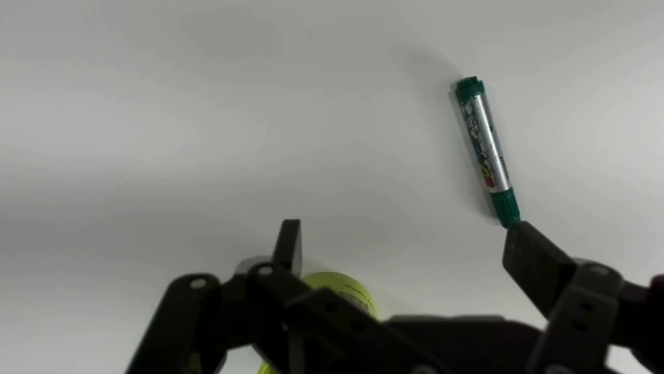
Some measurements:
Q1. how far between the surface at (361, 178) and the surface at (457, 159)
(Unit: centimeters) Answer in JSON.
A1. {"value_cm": 8}

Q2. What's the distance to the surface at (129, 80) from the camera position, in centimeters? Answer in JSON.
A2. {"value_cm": 29}

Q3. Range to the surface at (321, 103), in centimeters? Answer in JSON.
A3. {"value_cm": 29}

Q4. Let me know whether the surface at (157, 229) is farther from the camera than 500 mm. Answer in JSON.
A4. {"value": false}

